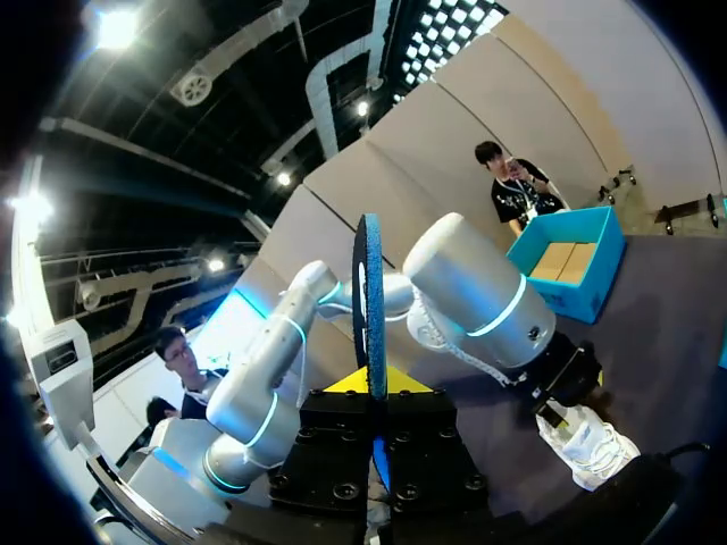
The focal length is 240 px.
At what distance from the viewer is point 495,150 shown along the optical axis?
4.376 ft

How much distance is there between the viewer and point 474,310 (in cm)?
22.7

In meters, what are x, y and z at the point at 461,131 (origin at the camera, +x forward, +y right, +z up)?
(1.594, 0.666, 1.205)

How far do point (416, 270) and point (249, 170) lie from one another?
20.687ft

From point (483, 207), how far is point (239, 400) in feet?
6.608

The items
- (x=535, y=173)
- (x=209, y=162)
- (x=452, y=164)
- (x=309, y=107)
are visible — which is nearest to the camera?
(x=535, y=173)

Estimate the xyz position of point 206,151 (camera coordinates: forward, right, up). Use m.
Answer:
(3.342, -3.484, 2.565)

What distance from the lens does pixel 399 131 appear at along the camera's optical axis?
5.461 ft

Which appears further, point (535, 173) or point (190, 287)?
point (190, 287)

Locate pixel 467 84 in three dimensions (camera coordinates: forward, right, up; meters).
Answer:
(1.393, 0.727, 1.616)

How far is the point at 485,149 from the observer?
1356 millimetres

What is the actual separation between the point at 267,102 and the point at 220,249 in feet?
13.363

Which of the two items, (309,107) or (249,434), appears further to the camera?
(309,107)

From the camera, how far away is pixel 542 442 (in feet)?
1.073

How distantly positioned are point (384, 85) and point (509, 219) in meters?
5.336

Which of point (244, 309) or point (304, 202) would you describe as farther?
point (244, 309)

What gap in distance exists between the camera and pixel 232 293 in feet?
5.794

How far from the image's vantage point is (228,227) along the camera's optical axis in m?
5.507

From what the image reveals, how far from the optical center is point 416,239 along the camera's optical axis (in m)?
1.759

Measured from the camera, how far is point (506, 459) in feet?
1.194

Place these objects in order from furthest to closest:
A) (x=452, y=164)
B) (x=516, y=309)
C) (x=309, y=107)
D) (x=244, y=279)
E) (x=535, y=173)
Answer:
(x=309, y=107) > (x=244, y=279) > (x=452, y=164) > (x=535, y=173) > (x=516, y=309)

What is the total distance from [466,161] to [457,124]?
0.334 m

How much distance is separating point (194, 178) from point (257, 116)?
1.891 metres
